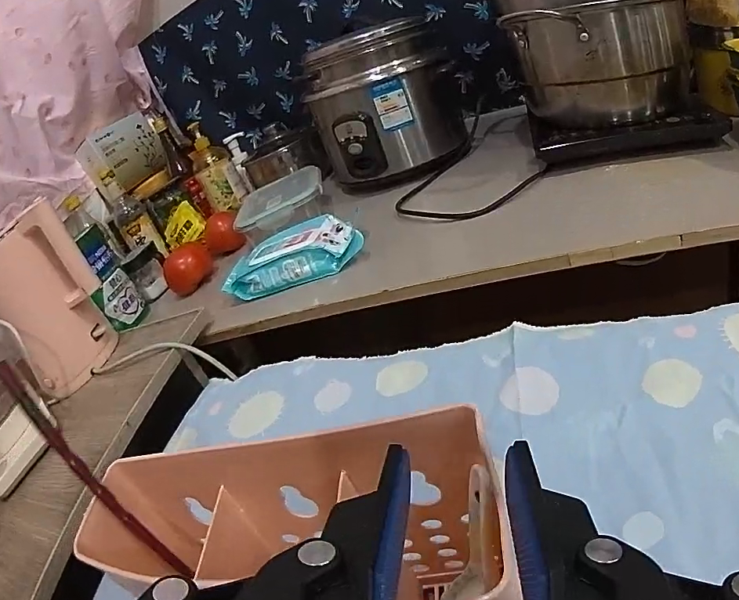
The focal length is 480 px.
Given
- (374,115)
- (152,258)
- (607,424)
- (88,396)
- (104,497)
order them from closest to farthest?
(104,497) → (607,424) → (88,396) → (374,115) → (152,258)

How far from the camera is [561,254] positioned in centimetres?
43.7

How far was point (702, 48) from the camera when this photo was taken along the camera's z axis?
1.859ft

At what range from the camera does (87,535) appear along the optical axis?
0.178 metres

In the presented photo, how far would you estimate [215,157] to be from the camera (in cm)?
94.8

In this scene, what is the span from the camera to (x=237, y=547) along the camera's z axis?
0.196 m

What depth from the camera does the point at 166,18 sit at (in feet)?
3.404

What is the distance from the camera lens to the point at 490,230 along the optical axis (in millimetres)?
526

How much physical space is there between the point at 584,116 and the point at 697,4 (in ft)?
0.962

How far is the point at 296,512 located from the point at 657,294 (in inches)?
19.29

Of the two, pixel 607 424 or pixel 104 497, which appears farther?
pixel 607 424

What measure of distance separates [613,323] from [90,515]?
0.390m

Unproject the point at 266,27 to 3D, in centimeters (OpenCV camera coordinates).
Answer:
(-24.6, -59.3, 92.7)

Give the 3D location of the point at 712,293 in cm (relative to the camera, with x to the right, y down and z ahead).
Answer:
(43.7, -1.7, 51.2)

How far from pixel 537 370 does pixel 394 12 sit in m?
0.809

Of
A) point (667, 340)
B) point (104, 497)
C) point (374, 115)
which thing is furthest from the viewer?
point (374, 115)

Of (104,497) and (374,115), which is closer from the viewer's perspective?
(104,497)

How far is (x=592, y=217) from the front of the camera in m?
0.473

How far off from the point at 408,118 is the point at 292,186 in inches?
8.40

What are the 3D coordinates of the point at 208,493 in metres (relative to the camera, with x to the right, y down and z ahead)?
(-0.081, 0.090, 0.212)

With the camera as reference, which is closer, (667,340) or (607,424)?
(607,424)

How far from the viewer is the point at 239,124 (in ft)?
3.643

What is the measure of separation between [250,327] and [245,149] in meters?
0.626
